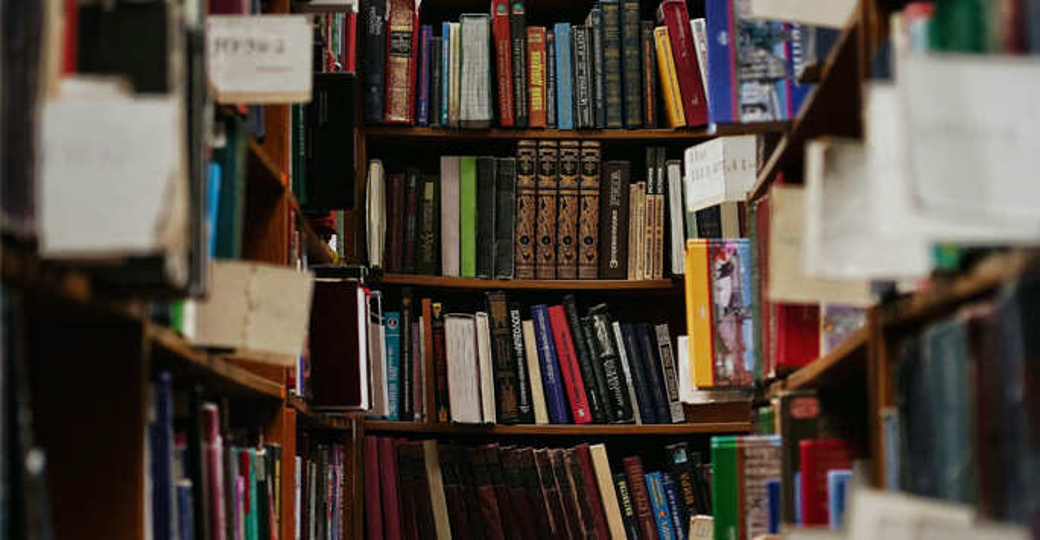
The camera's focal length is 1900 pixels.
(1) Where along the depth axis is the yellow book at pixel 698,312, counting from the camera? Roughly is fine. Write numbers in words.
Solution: Two hundred seventy-two centimetres
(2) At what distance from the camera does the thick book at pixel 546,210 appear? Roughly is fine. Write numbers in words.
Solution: Three hundred forty-four centimetres
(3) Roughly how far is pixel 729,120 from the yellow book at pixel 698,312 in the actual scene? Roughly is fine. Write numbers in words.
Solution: Thirty-six centimetres
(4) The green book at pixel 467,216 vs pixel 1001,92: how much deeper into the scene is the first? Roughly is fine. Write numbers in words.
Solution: One hundred fifty-eight centimetres
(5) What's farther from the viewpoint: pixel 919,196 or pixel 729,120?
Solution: Pixel 729,120
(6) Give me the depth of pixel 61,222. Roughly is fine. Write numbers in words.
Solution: One hundred eighty-six centimetres
